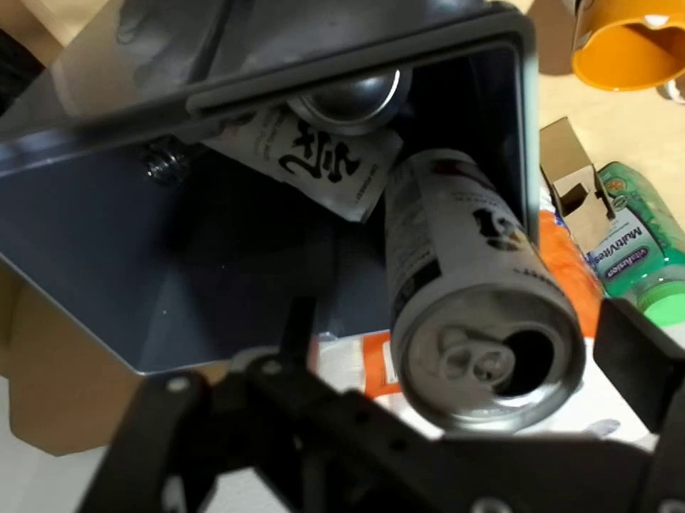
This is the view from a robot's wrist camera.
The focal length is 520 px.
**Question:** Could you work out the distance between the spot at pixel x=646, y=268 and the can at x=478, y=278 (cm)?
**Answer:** 47.9

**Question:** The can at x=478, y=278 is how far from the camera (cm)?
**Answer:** 15.1

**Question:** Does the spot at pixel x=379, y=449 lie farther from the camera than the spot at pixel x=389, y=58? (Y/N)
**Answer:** N

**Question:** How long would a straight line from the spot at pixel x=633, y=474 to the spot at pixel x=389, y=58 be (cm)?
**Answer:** 12.7

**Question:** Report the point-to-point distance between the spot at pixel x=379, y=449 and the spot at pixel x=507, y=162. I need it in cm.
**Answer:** 16.0

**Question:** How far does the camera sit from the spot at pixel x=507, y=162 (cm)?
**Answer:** 21.3

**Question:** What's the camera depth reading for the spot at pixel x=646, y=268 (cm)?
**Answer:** 54.0

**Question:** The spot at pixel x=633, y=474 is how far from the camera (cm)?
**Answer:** 8.5

